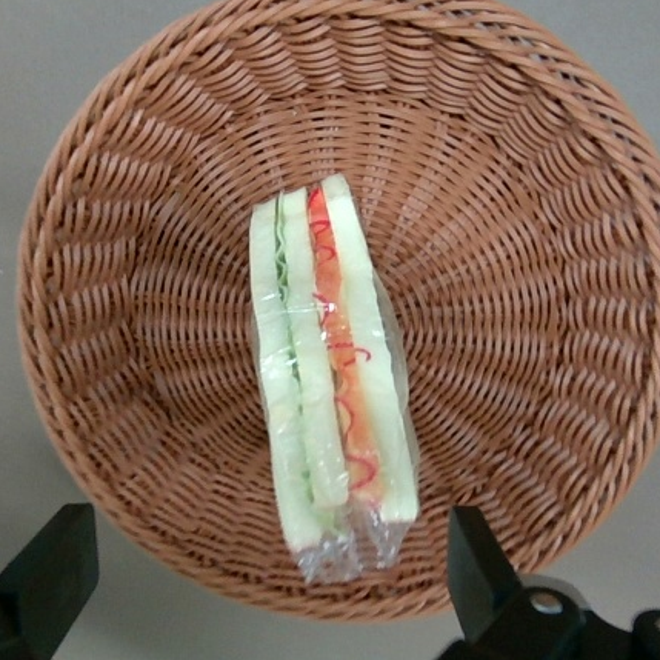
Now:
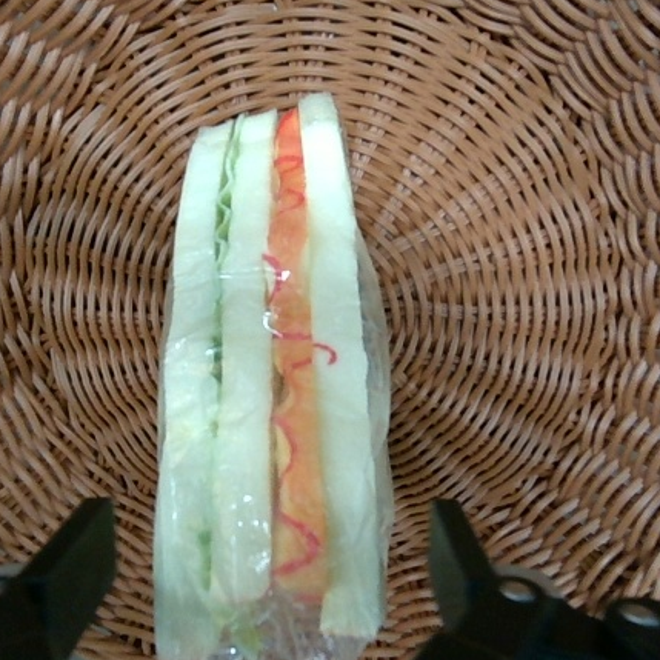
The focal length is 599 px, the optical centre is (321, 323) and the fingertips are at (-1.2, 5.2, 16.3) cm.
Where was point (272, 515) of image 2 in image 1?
[344, 456]
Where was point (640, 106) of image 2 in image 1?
[556, 157]
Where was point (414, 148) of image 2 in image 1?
[404, 200]
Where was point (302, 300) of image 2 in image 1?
[344, 322]
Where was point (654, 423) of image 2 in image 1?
[599, 375]
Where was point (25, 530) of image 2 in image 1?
[155, 503]
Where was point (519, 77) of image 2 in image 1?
[473, 141]
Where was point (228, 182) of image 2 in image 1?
[281, 244]
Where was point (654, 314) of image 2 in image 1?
[590, 297]
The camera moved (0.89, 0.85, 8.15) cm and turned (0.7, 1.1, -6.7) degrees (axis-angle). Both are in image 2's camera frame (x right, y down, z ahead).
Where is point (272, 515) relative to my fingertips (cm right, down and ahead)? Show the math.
In image 1: (344, 456)
Lens distortion: small
Without the rotation = (344, 456) rotated by (-0.7, -1.1, 6.7) degrees = (316, 465)
Shift in y = 465 − 515 = -50 px
Pixels from centre = 465 − 323 = 142 px
Depth = (focal length × move down − pixels from centre × move ahead) / shift = (599 × 0.85 − 142 × 8.15) / (-50) = (509.15 − 1157.3) / (-50) = -648.15 / (-50) = 13.0 cm
Right of the camera = (x − centre x) × depth / focal length = (272 − 321) × 13.0 / 599 = -1.1 cm
Down from the camera = (y − centre y) × depth / focal length = (515 − 323) × 13.0 / 599 = 4.2 cm
From the fingertips = (right, down, depth) − fingertips = (-1.1, 4.2, 13.0) − (-1.2, 5.2, 16.3) = (0.1, -1.0, -3.3) cm
Between the fingers? maybe
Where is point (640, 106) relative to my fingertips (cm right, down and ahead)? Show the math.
In image 1: (556, 157)
Lens distortion: small
Without the rotation = (556, 157) rotated by (-0.7, -1.1, 6.7) degrees = (559, 194)
Shift in y = 194 − 106 = 88 px
Pixels from centre = 194 − 323 = -129 px
Depth = (focal length × move down − pixels from centre × move ahead) / shift = (599 × 0.85 − (-129) × 8.15) / 88 = (509.15 − (-1051.35)) / 88 = 1560.5 / 88 = 17.7 cm
Right of the camera = (x − centre x) × depth / focal length = (640 − 321) × 17.7 / 599 = 9.4 cm
Down from the camera = (y − centre y) × depth / focal length = (106 − 323) × 17.7 / 599 = -6.4 cm
From the fingertips = (right, down, depth) − fingertips = (9.4, -6.4, 17.7) − (-1.2, 5.2, 16.3) = (10.6, -11.6, 1.4) cm
Between the fingers? no
